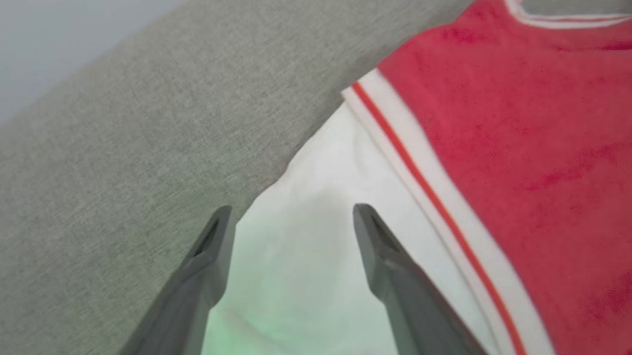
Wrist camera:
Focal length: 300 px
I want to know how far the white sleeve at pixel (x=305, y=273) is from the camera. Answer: About 14.0 centimetres
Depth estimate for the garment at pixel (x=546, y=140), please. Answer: About 15.0 centimetres
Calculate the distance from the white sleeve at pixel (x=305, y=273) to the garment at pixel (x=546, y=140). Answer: About 13.4 centimetres
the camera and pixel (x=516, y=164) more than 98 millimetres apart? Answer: Yes
